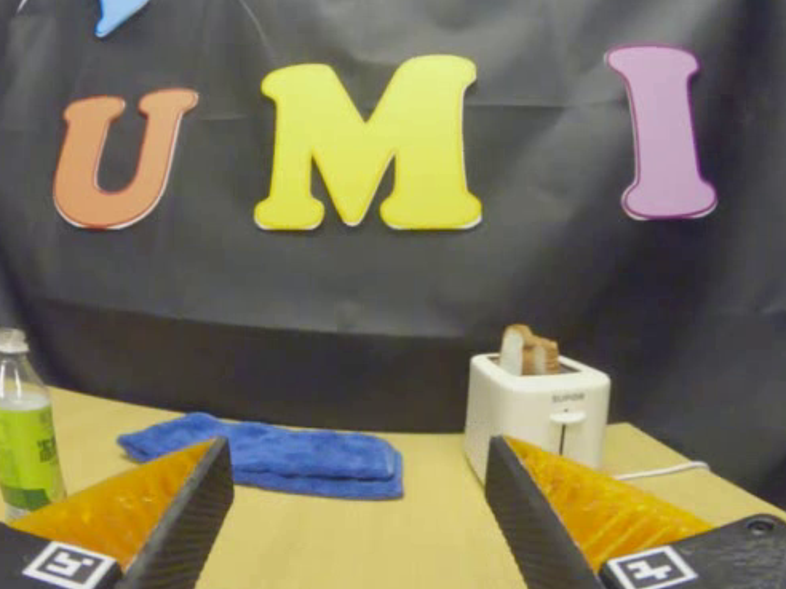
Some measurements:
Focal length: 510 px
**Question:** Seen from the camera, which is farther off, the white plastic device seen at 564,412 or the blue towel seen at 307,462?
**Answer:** blue towel

